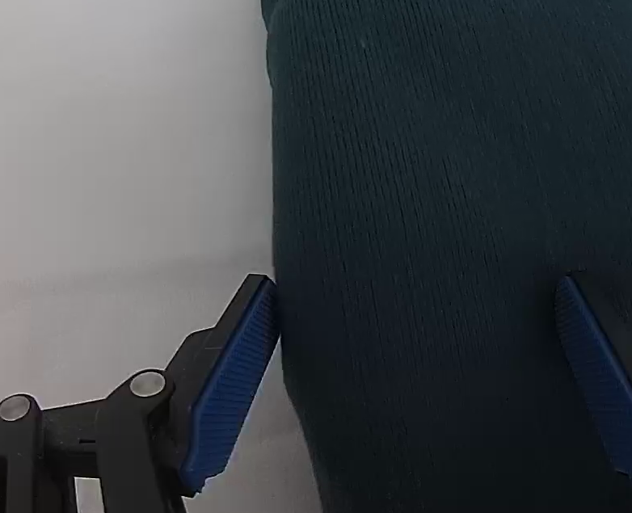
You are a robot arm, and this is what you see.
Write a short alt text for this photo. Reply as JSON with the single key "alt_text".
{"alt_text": "A black gripper with blue ridged pads on either side of a dark ribbed cloth lying on a white surface."}
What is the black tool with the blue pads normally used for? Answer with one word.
Gripping
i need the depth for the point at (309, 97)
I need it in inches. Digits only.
5.1
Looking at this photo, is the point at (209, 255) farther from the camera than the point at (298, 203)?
Yep
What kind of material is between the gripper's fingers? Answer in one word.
Fabric
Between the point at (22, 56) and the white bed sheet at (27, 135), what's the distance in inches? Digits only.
2.8
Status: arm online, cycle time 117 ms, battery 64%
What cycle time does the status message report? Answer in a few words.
117 ms
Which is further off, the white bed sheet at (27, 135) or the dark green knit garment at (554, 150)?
white bed sheet
